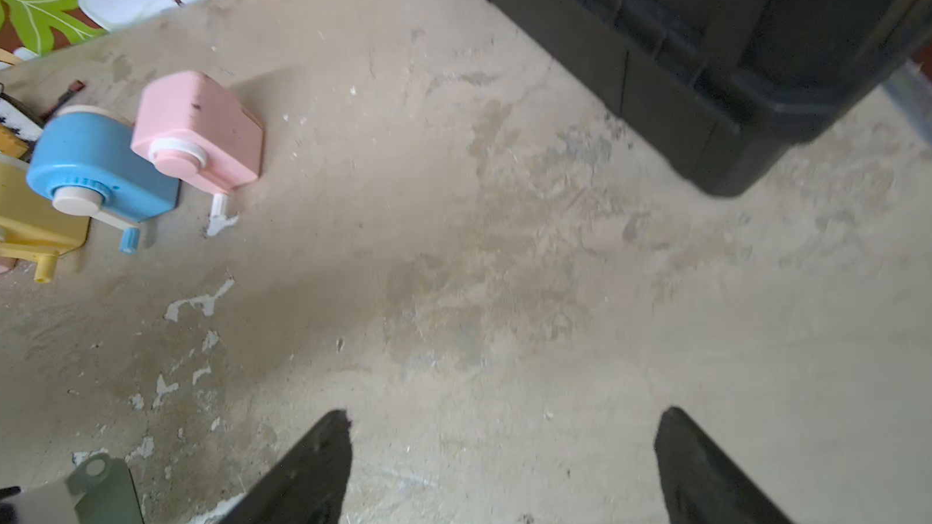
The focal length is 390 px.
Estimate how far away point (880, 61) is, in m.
0.17
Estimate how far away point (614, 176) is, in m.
0.30
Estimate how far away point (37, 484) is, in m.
0.28
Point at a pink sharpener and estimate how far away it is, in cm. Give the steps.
Position in the image: (199, 136)
Opposite edges: (166, 175), (232, 94)
Size in pixels = √((232 − 166)² + (175 − 94)²) = 104 px
Physical size ≈ 8.1 cm
Distance from the camera = focal length × physical size / size in pixels = 390 × 8.1 / 104 = 30.4 cm
